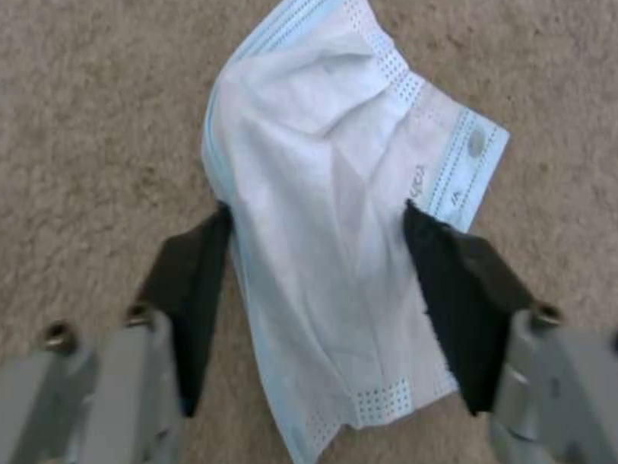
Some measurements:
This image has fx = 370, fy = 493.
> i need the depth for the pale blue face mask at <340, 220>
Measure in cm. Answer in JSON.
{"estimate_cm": 11.7}
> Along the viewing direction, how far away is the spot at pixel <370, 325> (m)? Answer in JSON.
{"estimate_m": 0.119}
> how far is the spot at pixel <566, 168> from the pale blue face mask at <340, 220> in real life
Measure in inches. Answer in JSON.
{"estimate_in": 3.7}
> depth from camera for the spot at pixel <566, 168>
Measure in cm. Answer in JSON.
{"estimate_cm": 14.6}
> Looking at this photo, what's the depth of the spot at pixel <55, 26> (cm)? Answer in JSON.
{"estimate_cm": 12.8}
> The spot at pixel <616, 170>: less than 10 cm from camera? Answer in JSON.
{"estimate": false}
